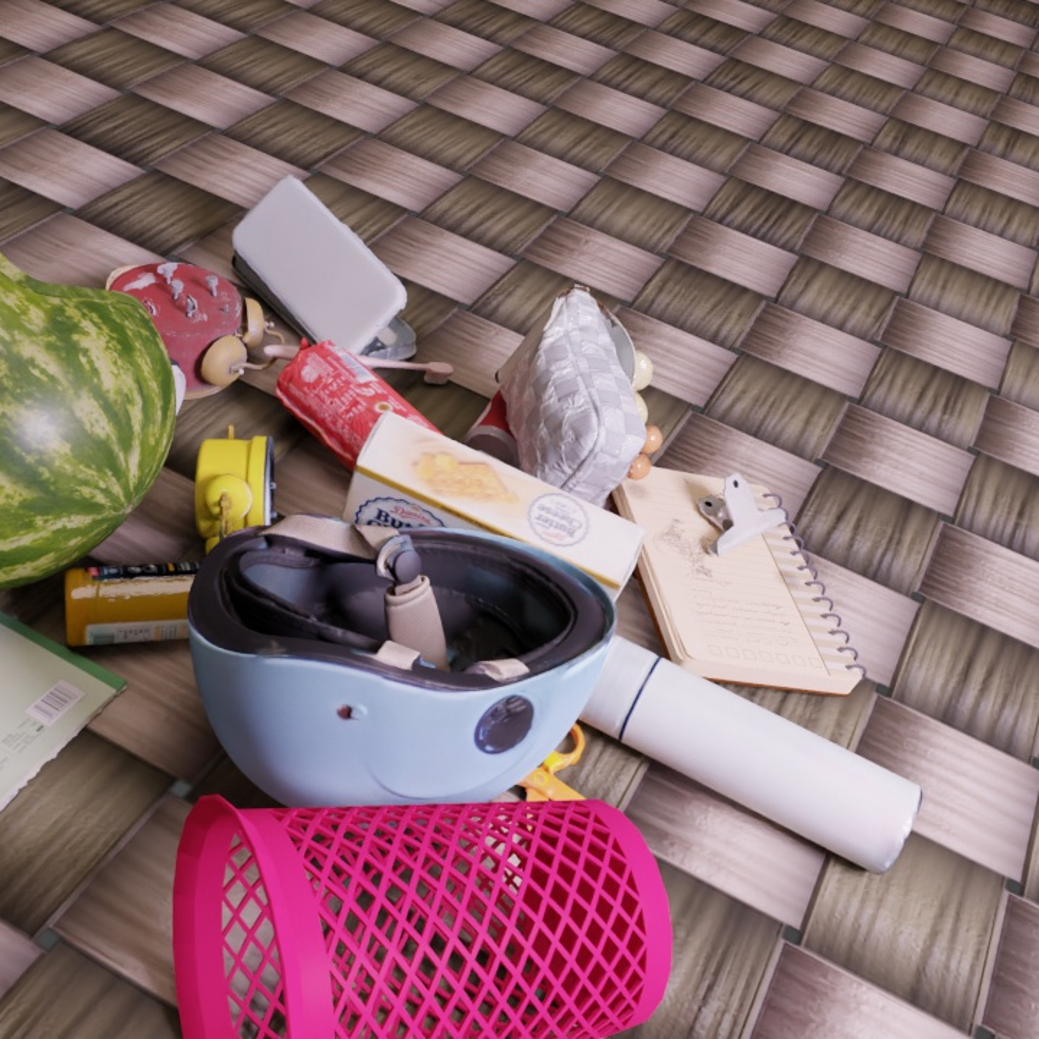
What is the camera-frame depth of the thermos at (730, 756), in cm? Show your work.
Edge pixels: (598, 678), (910, 834)
Physical size across the line of sight: about 23.7 cm
Size in pixels = sqrt((910 - 598)^2 + (834 - 678)^2) = 349 px
Focal length: about 1320 px
Distance from the camera = focal length * physical size / size in pixels = 1320 * 23.7 / 349 = 89.6 cm
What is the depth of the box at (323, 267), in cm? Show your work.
Edge pixels: (251, 208), (405, 359)
Physical size across the line of sight: about 19.9 cm
Size in pixels = sqrt((405 - 251)^2 + (359 - 208)^2) = 216 px
Distance from the camera = focal length * physical size / size in pixels = 1320 * 19.9 / 216 = 121.6 cm
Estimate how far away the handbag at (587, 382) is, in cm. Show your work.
Edge pixels: (530, 331), (655, 449)
Physical size across the line of sight: about 13.7 cm
Size in pixels = sqrt((655 - 530)^2 + (449 - 331)^2) = 172 px
Distance from the camera = focal length * physical size / size in pixels = 1320 * 13.7 / 172 = 105.1 cm
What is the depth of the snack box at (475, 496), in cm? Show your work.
Edge pixels: (356, 461), (642, 544)
Physical size across the line of sight: about 21.6 cm
Size in pixels = sqrt((642 - 356)^2 + (544 - 461)^2) = 298 px
Distance from the camera = focal length * physical size / size in pixels = 1320 * 21.6 / 298 = 95.7 cm
